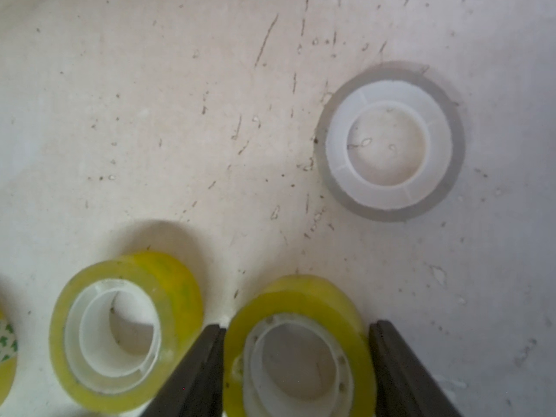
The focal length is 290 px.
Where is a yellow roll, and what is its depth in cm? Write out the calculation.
Location: (302, 305)
Edge pixels: (224, 356), (370, 356)
Span in the image = 370 - 224 = 146 px
Real span ≈ 4.3 cm
Depth = focal length · real span / span in the image = 290 · 4.3 / 146 = 8.5 cm
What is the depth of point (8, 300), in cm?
12.3
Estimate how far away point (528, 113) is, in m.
0.096
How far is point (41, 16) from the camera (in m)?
0.128
